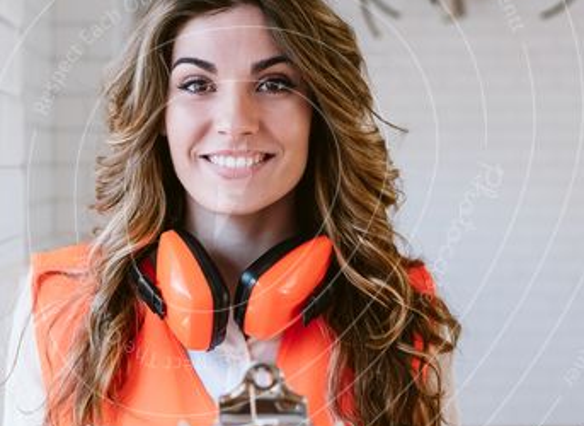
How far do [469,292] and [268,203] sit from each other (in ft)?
13.8

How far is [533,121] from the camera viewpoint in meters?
4.86

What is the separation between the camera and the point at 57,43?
7.06ft

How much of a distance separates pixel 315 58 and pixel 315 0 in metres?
0.06

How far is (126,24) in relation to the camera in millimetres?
2542

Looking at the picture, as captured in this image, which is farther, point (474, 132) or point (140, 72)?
point (474, 132)

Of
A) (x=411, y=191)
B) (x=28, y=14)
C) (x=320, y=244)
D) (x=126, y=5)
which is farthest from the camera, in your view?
(x=411, y=191)

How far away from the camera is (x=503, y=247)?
16.2 ft

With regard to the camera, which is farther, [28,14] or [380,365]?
[28,14]

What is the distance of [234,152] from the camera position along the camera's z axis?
1.09 meters

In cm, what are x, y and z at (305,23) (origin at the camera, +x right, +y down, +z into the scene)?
(1, -18, 108)

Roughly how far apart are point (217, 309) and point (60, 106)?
127cm

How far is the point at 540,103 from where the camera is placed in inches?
200

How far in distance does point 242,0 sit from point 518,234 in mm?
4111

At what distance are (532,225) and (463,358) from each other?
2.49 feet

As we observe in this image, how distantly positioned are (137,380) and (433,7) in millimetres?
4014

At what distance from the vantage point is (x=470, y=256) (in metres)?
5.07

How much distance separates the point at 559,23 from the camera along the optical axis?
16.2ft

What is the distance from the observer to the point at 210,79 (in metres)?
1.10

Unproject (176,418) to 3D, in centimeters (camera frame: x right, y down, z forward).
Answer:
(-11, 20, 109)

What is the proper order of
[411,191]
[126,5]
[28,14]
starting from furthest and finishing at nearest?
1. [411,191]
2. [126,5]
3. [28,14]

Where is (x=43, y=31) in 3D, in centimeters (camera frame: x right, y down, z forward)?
(-45, -33, 202)

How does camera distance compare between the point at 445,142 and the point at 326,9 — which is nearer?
the point at 326,9
